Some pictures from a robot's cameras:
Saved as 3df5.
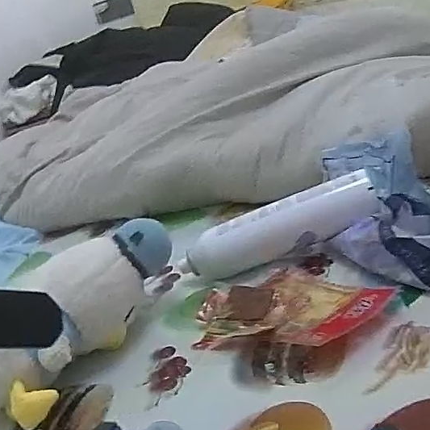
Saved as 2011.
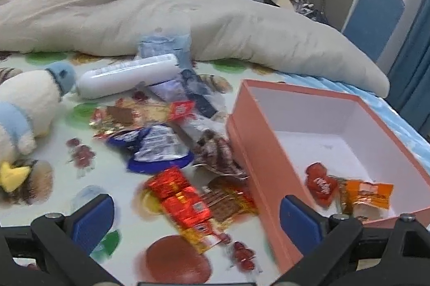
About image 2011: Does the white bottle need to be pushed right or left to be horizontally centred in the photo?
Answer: right
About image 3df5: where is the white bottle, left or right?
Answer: right
